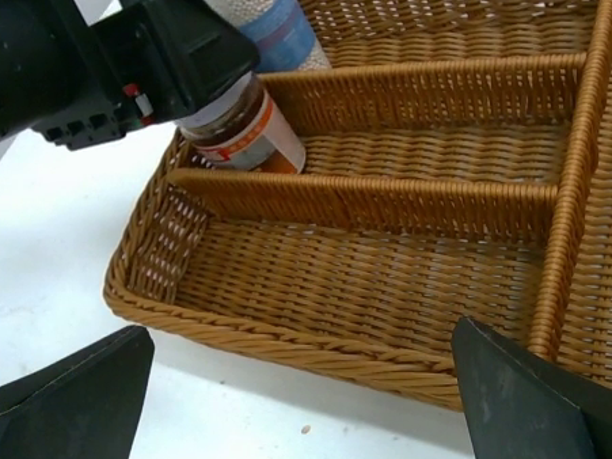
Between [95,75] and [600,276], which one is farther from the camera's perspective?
[600,276]

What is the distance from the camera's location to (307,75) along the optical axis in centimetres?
36.8

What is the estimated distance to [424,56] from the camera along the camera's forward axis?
40.5 centimetres

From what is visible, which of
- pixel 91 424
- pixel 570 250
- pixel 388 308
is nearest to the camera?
pixel 91 424

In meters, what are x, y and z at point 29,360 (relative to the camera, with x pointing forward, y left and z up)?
(0.439, 0.230, -0.109)

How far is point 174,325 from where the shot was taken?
11.91 inches

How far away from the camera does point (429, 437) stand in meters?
0.27

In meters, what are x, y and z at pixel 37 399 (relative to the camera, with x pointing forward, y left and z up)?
(0.091, 0.046, -0.029)

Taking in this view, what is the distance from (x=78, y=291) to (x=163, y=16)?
0.973ft

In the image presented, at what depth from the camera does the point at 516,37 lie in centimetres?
37.2

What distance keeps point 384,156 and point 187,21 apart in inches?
6.30

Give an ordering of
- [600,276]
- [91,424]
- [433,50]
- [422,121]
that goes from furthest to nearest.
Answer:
[433,50], [422,121], [600,276], [91,424]

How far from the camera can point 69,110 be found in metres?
0.26

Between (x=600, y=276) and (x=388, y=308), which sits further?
(x=388, y=308)

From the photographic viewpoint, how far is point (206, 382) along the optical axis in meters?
0.34

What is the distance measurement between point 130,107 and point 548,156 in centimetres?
23.3

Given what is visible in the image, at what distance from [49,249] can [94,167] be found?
0.10 metres

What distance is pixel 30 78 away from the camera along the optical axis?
22.7 centimetres

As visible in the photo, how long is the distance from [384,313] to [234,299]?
0.353ft

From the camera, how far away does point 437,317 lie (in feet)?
0.96

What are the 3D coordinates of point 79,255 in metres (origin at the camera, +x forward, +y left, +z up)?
(0.483, 0.204, -0.024)

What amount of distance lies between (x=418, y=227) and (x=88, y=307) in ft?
0.93

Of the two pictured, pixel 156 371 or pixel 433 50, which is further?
pixel 433 50
